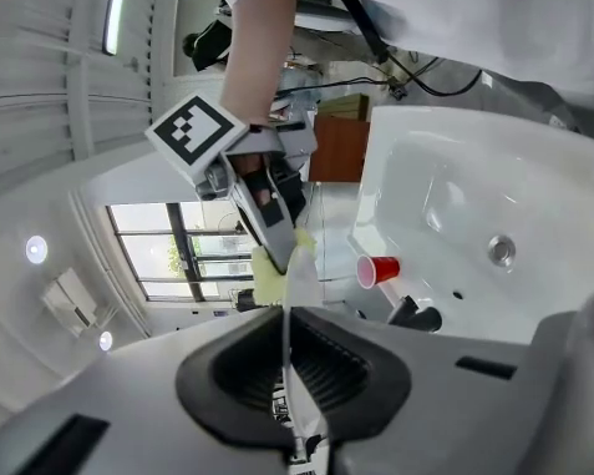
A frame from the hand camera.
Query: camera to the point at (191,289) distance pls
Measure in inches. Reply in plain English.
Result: In this image, the depth of the point at (191,289) is roughly 193.6 inches.
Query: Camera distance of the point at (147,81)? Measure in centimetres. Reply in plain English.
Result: From the lens, the point at (147,81) is about 201.3 centimetres away.
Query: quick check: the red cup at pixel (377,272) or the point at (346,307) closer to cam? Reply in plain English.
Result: From the camera's viewpoint, the closer of the red cup at pixel (377,272) and the point at (346,307) is the red cup at pixel (377,272).
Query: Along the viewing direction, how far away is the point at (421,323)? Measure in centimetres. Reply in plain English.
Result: The point at (421,323) is at a depth of 28.6 centimetres.
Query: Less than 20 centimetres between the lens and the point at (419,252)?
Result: nope
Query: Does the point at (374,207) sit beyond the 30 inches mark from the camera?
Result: nope
